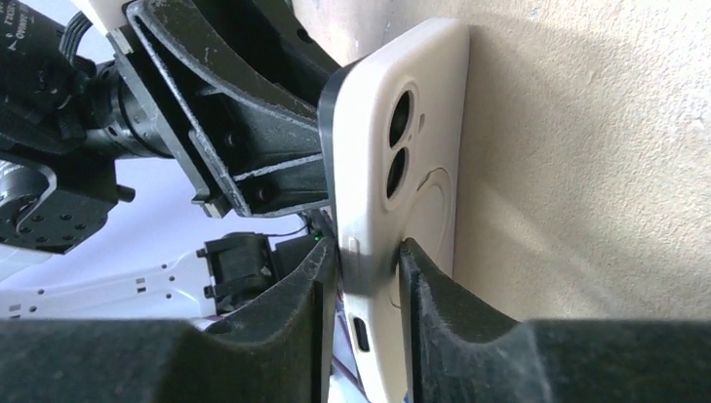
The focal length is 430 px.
<question>I'm trying to tell which is farther from the camera, the surface at x=428, y=202 or the surface at x=234, y=200. Use a full sentence.</question>
<answer>Between the surface at x=428, y=202 and the surface at x=234, y=200, the object deeper in the scene is the surface at x=234, y=200.</answer>
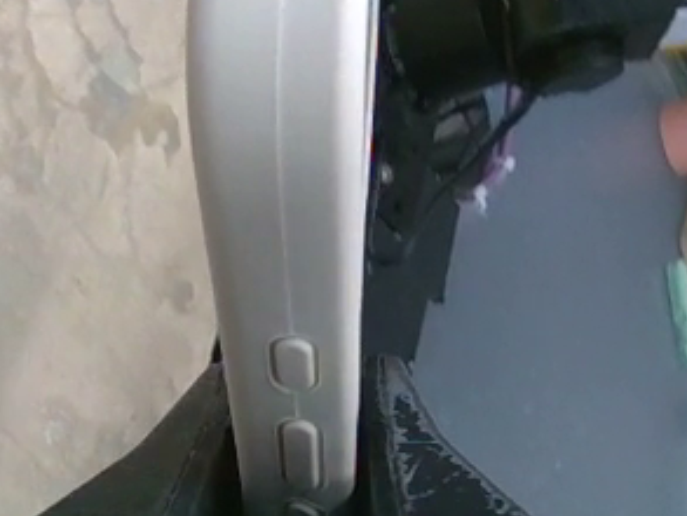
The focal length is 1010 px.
<question>I'm trying to tell which is farther from the camera, the surface at x=327, y=430 or the surface at x=615, y=299. Use a full sentence.</question>
<answer>Between the surface at x=327, y=430 and the surface at x=615, y=299, the object deeper in the scene is the surface at x=615, y=299.</answer>
